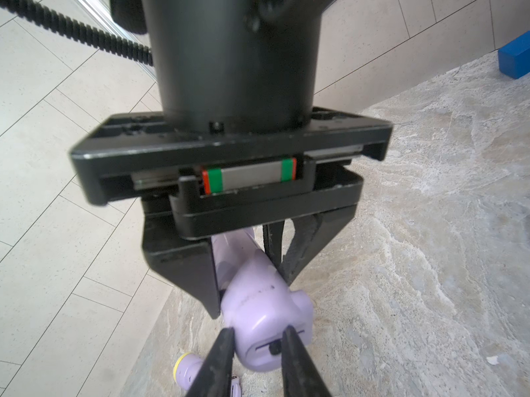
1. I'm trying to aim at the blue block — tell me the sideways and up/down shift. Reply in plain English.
Adjust 11.8 in to the right and 4.7 in up.
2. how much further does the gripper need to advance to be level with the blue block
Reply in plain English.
9.3 in forward.
